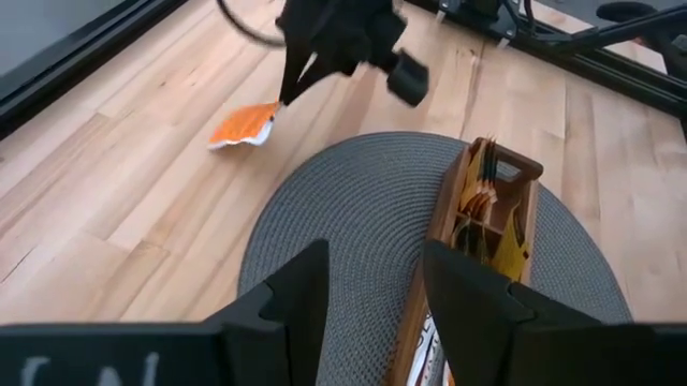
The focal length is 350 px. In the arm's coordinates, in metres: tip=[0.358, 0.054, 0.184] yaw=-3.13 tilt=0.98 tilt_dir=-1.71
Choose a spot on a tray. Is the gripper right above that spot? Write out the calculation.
Tray: pixel (473, 214)
Spot straight below the gripper: (308, 364)
Offset right in the picture ~ 0.127 m
Offset up in the picture ~ 0.111 m
Picture right, in the arm's axes = (cos(yaw), sin(yaw)) = (cos(-3.13), sin(-3.13)) = (-1.000, -0.012)
Picture up, in the arm's axes = (-sin(yaw), cos(yaw)) = (0.012, -1.000)
Move = offset right * picture right + offset up * picture up = 0.127 * (-1.000, -0.012) + 0.111 * (0.012, -1.000) = (-0.126, -0.113) m
New position = tip + move = (0.358, 0.054) + (-0.126, -0.113) = (0.232, -0.059) m
Distance to move = sqrt((-0.126)**2 + (-0.113)**2) = 0.169 m
Lined up (within 0.02 m)? 0.169 >= 0.02, so no
